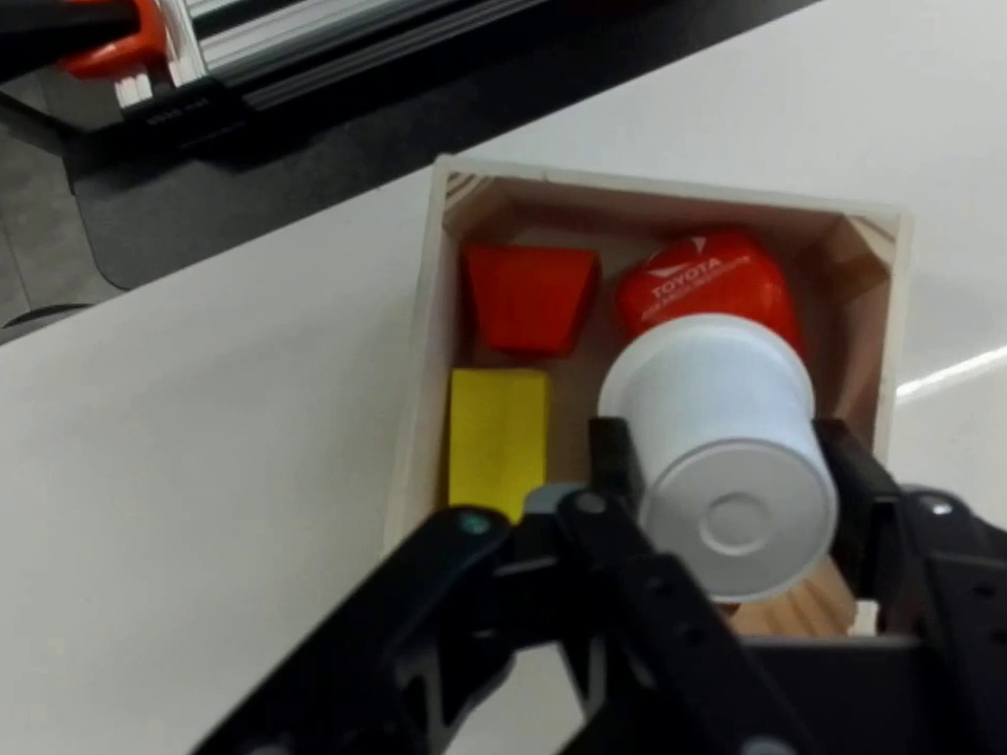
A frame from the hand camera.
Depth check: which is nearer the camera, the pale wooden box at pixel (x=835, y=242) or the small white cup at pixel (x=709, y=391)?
small white cup
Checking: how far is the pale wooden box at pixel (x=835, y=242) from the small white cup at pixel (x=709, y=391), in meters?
0.100
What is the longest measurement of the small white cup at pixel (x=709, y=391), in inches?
2.5
